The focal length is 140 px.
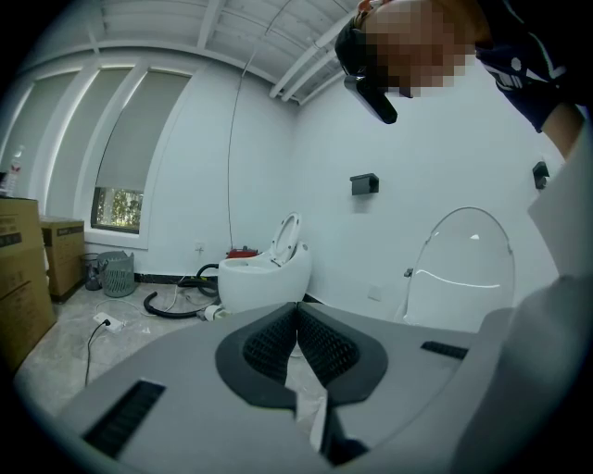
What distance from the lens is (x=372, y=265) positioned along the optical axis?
89.4 cm

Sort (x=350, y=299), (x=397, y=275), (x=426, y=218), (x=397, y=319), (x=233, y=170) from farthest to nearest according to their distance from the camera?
(x=233, y=170)
(x=350, y=299)
(x=397, y=275)
(x=426, y=218)
(x=397, y=319)

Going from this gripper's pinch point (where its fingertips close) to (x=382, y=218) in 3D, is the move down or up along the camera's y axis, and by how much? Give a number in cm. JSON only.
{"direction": "up", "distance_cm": 15.8}

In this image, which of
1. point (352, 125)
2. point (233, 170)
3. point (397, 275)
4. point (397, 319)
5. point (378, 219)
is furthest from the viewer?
point (233, 170)

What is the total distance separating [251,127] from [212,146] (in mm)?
604

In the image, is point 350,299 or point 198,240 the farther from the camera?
point 198,240

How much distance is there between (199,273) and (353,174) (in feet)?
5.53

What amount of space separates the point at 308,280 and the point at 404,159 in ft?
3.68

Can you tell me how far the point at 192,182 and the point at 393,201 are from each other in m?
1.86

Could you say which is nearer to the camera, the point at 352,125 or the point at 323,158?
the point at 352,125

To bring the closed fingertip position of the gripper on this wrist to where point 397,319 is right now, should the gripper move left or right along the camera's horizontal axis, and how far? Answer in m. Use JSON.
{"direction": "right", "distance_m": 0.377}

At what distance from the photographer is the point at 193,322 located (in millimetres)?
749

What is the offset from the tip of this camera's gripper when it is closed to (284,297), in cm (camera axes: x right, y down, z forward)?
(-8.6, 39.4, 80.9)

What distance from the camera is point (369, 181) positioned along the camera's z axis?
2.813ft

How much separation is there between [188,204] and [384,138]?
1924 mm

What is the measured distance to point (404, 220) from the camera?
750 mm

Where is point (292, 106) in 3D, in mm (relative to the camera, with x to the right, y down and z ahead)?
(-66, -2165, 1895)

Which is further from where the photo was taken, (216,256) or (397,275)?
(216,256)

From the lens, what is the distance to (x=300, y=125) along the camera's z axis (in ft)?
5.96

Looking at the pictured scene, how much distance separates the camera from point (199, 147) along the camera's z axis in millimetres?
1270

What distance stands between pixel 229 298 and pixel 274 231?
1.12 m

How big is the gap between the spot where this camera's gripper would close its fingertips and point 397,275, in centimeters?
92.0

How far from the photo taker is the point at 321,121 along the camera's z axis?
1.46 metres

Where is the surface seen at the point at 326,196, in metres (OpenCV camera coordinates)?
(0.290, -0.351, 1.302)

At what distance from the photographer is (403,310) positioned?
1.333 ft

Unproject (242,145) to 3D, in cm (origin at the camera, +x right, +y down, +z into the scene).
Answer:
(-68.0, -110.8, 154.1)

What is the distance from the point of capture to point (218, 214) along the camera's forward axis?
57.26 inches
